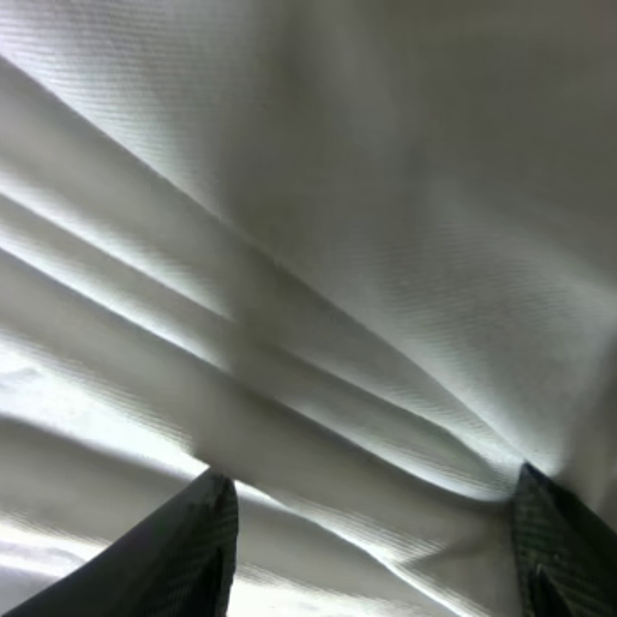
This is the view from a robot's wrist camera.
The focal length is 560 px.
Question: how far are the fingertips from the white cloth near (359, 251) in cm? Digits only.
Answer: 4.7

